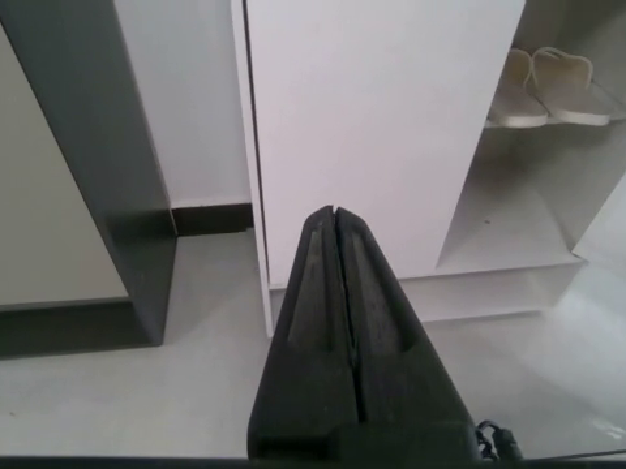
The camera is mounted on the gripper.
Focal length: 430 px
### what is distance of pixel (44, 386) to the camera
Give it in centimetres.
61.5 centimetres

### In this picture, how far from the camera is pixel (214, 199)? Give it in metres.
0.802 metres

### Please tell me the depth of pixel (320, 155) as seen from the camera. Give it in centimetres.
44.0 centimetres

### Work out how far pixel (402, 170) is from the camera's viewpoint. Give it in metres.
0.471 metres

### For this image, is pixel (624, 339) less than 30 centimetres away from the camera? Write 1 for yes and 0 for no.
0

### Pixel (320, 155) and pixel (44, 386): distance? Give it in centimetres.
54.1 centimetres

